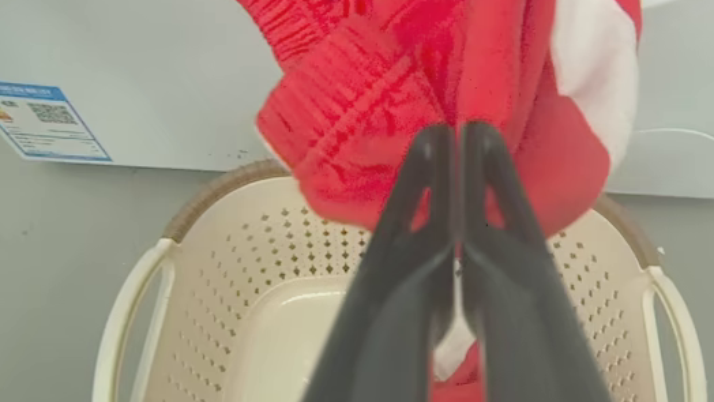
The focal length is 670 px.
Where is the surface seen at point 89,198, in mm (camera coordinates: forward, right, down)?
(592, -214, -5)

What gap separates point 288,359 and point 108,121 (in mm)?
218

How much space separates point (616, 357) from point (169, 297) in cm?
27.6

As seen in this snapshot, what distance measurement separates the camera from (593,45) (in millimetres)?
199

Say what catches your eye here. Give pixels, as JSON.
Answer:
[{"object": "gathered elastic hem", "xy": [327, 67]}]

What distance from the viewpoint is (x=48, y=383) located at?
53.3cm

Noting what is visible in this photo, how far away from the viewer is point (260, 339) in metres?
0.544

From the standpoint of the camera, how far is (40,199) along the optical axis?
0.594 meters

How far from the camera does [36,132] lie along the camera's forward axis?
1.802ft

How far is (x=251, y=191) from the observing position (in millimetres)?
451

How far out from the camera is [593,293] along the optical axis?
1.486 feet

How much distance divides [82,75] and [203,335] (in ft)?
0.619

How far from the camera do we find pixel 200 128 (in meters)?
0.513

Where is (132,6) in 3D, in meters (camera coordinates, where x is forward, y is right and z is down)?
(0.396, -0.127, -0.111)
